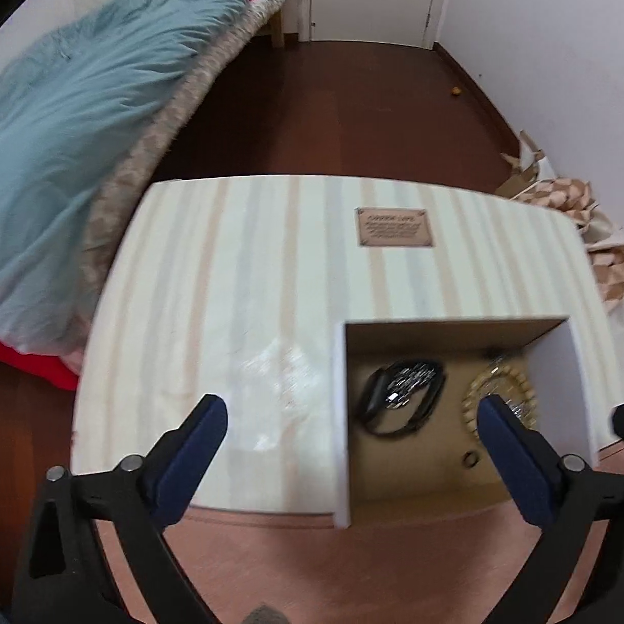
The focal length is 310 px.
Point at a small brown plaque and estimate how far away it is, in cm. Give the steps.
Position in the image: (377, 226)
Opposite edges: (357, 227), (429, 227)
Size in the image = 429 - 357 = 72 px
Physical size ~ 7.4 cm
Depth = focal length * physical size / size in the image = 310 * 7.4 / 72 = 31.9 cm
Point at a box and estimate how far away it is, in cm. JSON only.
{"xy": [414, 477], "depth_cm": 21.0}
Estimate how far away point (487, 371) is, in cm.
24.3
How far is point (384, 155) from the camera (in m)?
1.028
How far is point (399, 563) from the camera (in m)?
0.179
